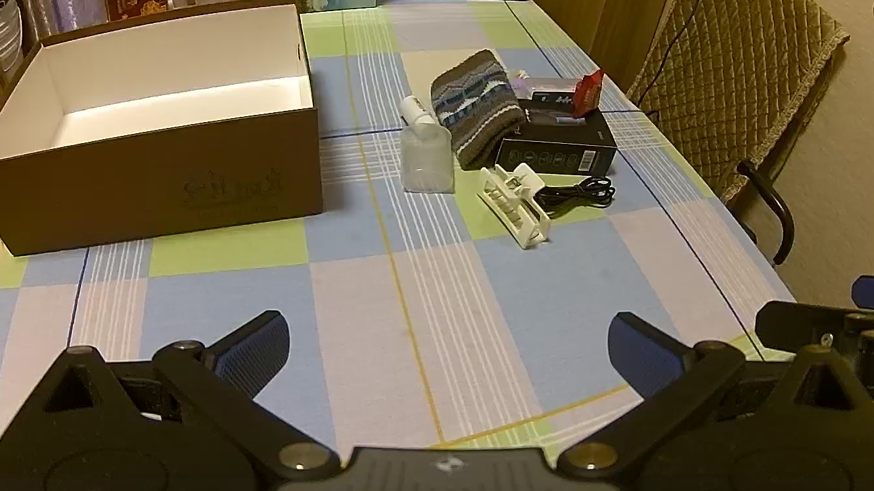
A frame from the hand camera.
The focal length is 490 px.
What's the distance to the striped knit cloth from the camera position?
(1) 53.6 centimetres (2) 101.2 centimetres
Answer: (1)
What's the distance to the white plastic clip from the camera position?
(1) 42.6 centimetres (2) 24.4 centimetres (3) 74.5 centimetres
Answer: (1)
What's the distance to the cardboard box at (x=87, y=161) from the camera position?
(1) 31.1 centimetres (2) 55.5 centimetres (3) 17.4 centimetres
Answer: (1)
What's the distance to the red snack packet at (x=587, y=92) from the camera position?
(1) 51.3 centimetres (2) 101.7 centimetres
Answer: (1)
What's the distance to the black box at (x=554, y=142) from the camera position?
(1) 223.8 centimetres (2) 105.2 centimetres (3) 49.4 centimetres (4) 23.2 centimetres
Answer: (3)
